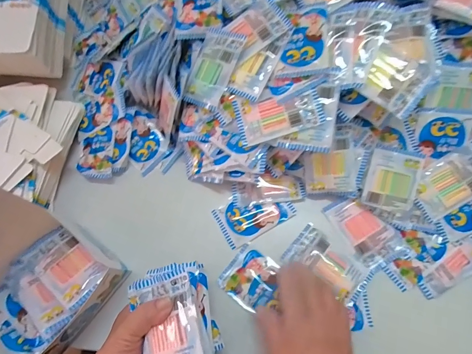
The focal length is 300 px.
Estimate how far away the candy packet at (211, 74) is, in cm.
39.7
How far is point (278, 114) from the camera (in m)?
0.366
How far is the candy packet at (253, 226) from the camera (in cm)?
42.0
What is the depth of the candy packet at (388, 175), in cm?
39.0
